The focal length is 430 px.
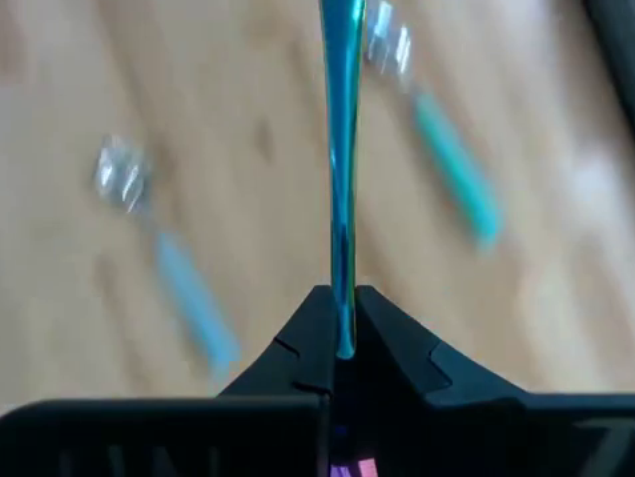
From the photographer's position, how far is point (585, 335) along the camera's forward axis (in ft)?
1.05

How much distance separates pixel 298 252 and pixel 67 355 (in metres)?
0.15

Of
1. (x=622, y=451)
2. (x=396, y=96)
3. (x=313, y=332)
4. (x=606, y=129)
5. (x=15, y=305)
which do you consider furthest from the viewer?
(x=606, y=129)

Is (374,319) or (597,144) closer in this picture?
(374,319)

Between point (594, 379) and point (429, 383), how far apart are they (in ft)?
1.07

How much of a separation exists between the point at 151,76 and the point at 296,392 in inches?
11.16

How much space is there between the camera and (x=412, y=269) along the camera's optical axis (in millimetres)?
303

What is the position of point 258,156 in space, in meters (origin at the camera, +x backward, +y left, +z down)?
(-0.293, 0.040, -0.055)

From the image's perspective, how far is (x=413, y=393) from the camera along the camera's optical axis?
6.4 centimetres

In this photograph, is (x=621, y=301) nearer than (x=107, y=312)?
No

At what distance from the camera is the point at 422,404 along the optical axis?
2.40 inches

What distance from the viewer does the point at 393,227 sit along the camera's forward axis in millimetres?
304

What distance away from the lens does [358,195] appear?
0.30 m

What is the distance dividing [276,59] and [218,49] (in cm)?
4.0

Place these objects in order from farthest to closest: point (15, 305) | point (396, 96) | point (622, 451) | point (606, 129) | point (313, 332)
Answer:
point (606, 129) > point (396, 96) > point (15, 305) > point (313, 332) > point (622, 451)

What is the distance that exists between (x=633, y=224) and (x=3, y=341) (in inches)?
17.57

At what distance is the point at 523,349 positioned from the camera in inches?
12.23

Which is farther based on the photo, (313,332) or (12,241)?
(12,241)

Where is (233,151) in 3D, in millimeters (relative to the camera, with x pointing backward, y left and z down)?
(-291, 56, -58)

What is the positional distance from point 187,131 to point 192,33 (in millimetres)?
69

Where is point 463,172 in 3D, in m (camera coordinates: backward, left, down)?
(-0.316, -0.106, -0.048)

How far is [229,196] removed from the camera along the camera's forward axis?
287 mm

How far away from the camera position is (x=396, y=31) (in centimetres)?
32.1
